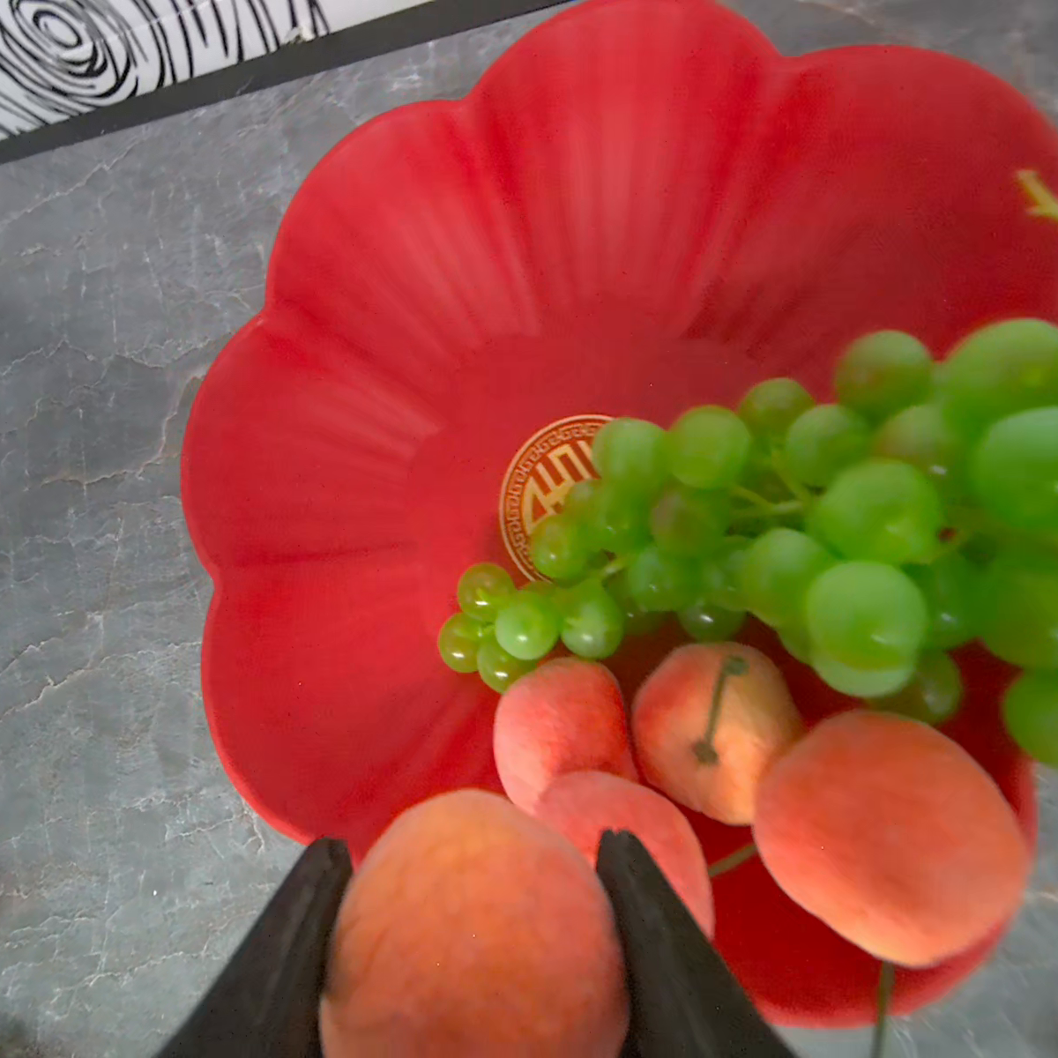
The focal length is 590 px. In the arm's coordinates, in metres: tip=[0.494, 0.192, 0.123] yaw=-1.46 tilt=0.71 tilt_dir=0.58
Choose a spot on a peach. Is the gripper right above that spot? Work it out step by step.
Peach: pixel (473, 924)
Spot straight below the gripper: (463, 865)
Error right in the image ≈ 0.010 m
Error up in the image ≈ 0.003 m
Image right, in the arm's axes = (cos(yaw), sin(yaw)) = (cos(-1.46), sin(-1.46)) = (0.111, -0.994)
Image up, in the arm's axes = (-sin(yaw), cos(yaw)) = (0.994, 0.111)
Move = error right * image right + error up * image up = 0.010 * (0.111, -0.994) + 0.003 * (0.994, 0.111) = (0.004, -0.010) m
Goal = tip + move = (0.494, 0.192) + (0.004, -0.010) = (0.498, 0.182) m
Distance to move = sqrt(0.004^2 + (-0.010)^2) = 0.011 m
Lined up (within 0.02 m)? 0.011 < 0.02, so yes
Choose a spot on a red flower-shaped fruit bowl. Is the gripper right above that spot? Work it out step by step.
Red flower-shaped fruit bowl: pixel (468, 274)
Spot straight below the gripper: (463, 865)
Error right in the image ≈ -0.032 m
Error up in the image ≈ 0.150 m
Image right, in the arm's axes = (cos(yaw), sin(yaw)) = (cos(-1.46), sin(-1.46)) = (0.111, -0.994)
Image up, in the arm's axes = (-sin(yaw), cos(yaw)) = (0.994, 0.111)
Move = error right * image right + error up * image up = -0.032 * (0.111, -0.994) + 0.150 * (0.994, 0.111) = (0.146, 0.048) m
Goal = tip + move = (0.494, 0.192) + (0.146, 0.048) = (0.640, 0.240) m
Distance to move = sqrt(0.146^2 + 0.048^2) = 0.154 m
Lined up (within 0.02 m)? 0.154 >= 0.02, so no
